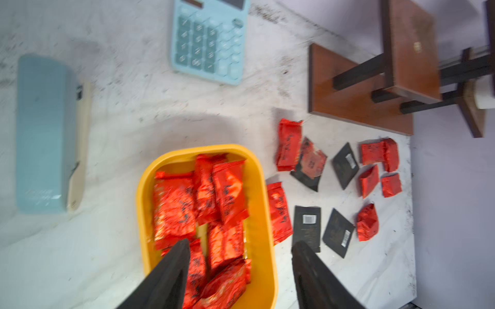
open gripper how much for the red tea bag at pixel column 227, row 172 (cm)? Digits only.
Answer:
4.2
If I'm looking through this camera, how far away is the yellow storage box at pixel column 258, row 297 (cm)? Digits only.
Answer:
26.7
Which of the red tea bag at pixel column 227, row 172 or the red sachet at pixel column 279, row 210 is the shorter distance from the camera?
Answer:
red tea bag
What is the longest dimension of the red tea bag at pixel column 227, row 172 (cm)? Digits only.
Answer:
10.0
